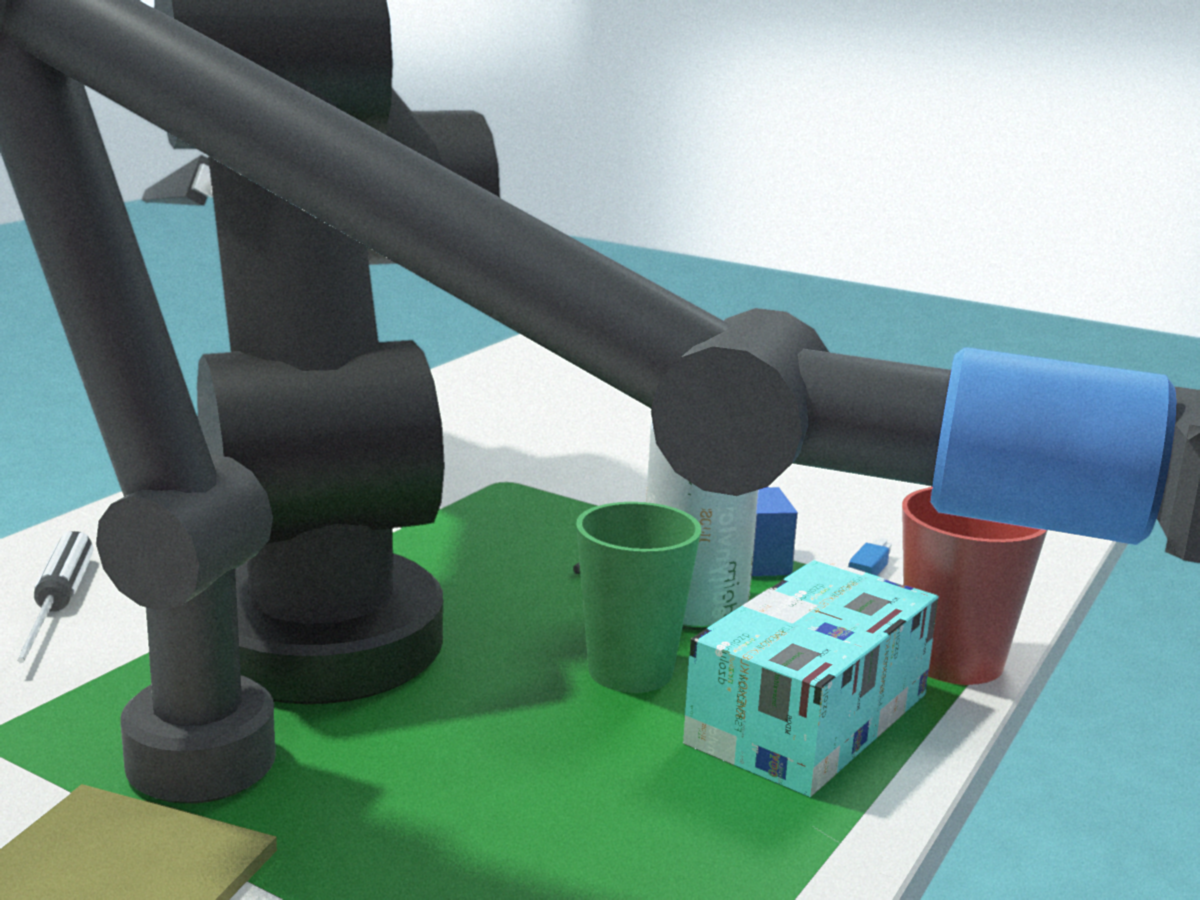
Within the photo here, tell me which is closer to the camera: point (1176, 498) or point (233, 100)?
point (1176, 498)

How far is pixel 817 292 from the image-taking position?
5.212 m

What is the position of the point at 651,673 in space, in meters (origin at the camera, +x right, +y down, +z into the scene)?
(0.028, 0.121, 0.776)

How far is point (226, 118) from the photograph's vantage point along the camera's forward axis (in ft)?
1.792

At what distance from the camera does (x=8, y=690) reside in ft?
2.475

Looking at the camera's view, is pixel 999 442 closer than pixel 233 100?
Yes

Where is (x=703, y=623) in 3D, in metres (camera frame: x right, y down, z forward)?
(0.061, 0.102, 0.845)

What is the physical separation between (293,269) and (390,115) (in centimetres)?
16.5

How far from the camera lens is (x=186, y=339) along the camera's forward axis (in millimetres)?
4315

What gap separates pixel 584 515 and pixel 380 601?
0.399 ft

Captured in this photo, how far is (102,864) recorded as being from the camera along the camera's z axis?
0.610 m

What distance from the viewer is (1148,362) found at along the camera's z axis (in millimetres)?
4521

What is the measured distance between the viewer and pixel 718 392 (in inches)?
19.26

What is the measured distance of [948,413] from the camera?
47.4cm

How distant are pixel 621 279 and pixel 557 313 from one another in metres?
0.026

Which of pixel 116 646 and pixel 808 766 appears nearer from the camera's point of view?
pixel 808 766

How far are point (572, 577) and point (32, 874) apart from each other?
0.393 metres

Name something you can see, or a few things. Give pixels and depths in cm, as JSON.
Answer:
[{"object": "screwdriver", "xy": [59, 580], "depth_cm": 83.3}, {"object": "plug", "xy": [871, 557], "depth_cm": 92.8}]
